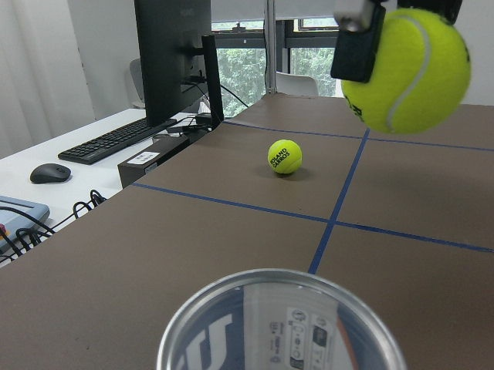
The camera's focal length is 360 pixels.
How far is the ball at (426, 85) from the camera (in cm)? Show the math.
Actual size ~ 6.0 cm
Opposite edges: (377, 53), (457, 106)
Size in the image = sqrt((457 - 377)**2 + (106 - 53)**2) = 96 px
Distance from the camera = focal length * actual size / size in the image = 360 * 6.0 / 96 = 22.5 cm
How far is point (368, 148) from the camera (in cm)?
83.1
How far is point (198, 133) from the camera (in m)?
1.142
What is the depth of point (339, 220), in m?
0.568
